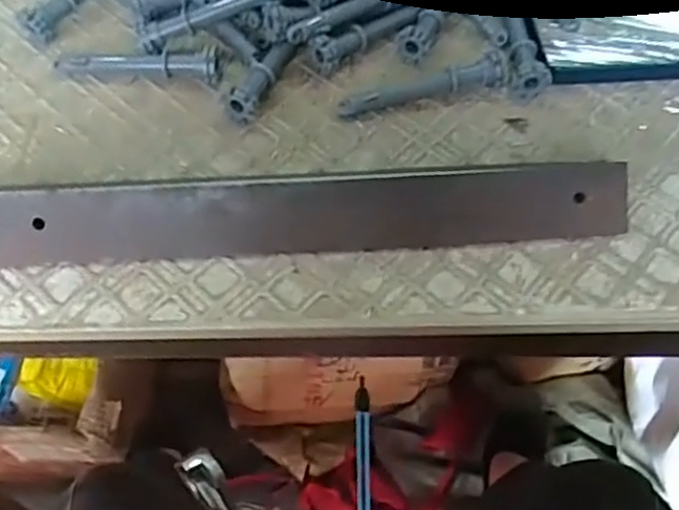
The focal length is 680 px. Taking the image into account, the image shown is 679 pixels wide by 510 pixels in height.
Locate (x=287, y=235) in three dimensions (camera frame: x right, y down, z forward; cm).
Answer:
(-2.5, -0.9, 32.8)

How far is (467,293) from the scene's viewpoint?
31.8 centimetres

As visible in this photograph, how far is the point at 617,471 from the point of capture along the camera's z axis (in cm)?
45.3

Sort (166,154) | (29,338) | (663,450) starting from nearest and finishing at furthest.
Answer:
(29,338) < (166,154) < (663,450)

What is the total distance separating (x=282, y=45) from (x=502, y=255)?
0.569ft

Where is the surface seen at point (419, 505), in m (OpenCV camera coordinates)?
(0.111, 0.346, 0.938)

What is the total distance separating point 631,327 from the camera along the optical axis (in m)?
0.314

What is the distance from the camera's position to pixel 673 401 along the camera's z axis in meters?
0.751

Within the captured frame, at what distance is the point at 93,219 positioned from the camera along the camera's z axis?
1.043ft

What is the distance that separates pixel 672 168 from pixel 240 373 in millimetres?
696

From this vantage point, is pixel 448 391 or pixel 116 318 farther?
pixel 448 391

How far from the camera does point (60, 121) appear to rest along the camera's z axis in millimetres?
370

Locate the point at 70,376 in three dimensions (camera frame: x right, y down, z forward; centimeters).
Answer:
(-35.6, 16.0, 89.8)

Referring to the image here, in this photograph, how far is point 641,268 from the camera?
12.83 inches

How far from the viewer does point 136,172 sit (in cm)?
35.4

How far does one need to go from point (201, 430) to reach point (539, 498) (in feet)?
2.150

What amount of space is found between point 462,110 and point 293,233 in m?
0.126

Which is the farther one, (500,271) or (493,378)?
(493,378)

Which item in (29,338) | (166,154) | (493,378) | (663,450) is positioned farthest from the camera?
(493,378)

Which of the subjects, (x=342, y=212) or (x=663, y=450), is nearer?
(x=342, y=212)

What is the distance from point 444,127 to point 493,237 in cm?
7.6

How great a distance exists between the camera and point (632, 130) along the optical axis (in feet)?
1.221

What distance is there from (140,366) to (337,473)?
32.4 cm
